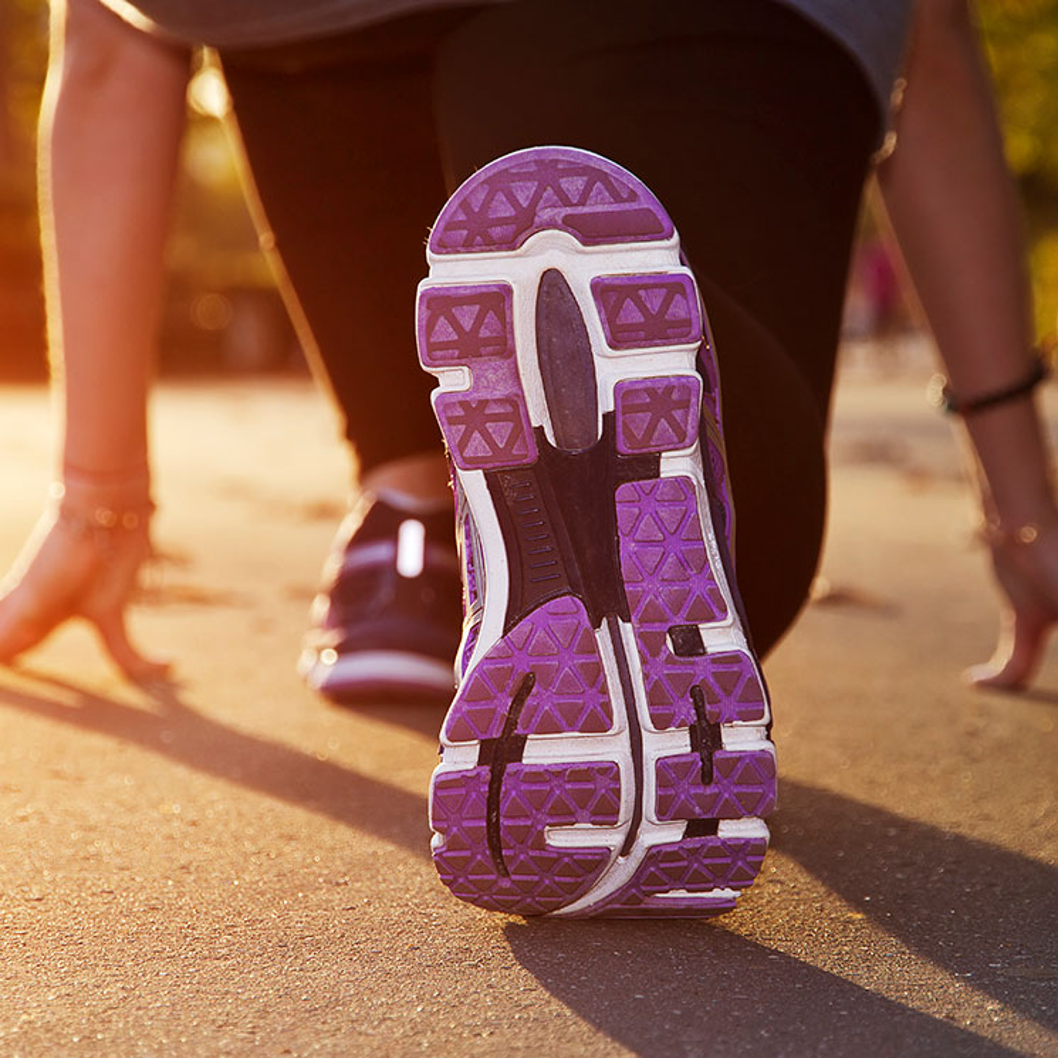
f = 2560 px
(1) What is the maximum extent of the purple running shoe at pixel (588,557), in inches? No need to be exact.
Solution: 11 in.
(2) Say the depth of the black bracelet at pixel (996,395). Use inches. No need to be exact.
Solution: 52 in.
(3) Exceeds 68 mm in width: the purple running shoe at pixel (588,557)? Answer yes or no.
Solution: Yes.
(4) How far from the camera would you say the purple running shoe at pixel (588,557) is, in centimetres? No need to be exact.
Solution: 89 cm.
